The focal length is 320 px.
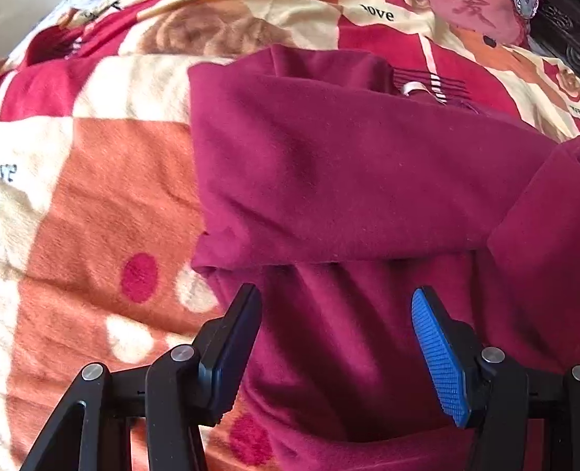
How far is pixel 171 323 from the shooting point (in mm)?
183

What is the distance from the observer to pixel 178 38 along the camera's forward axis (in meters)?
0.278

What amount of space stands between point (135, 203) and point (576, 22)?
1421mm

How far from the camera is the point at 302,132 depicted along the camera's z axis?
194 mm

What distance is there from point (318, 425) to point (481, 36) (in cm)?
67.6

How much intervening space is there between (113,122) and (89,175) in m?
0.046

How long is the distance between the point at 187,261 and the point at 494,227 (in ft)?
0.715

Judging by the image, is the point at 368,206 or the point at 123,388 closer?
the point at 123,388

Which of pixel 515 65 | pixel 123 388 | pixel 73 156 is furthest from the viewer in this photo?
pixel 515 65

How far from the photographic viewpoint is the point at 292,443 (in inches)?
4.71

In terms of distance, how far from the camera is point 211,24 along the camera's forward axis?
290mm

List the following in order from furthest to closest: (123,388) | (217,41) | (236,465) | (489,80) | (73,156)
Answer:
(489,80)
(217,41)
(73,156)
(236,465)
(123,388)

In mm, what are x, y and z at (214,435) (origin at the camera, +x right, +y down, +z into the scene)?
(-46, 112, 153)

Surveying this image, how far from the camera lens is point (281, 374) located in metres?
0.159

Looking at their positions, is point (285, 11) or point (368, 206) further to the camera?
point (285, 11)

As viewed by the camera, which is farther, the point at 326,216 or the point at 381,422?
the point at 326,216

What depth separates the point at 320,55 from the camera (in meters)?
0.240

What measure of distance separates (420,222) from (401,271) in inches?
1.36

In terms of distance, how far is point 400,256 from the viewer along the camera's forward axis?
191mm

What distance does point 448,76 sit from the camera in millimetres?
359

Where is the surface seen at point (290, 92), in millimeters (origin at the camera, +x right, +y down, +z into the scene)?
(-1, -93, 196)

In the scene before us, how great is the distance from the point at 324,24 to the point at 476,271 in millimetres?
345

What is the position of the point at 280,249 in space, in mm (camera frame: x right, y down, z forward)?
(-5, 8, 180)
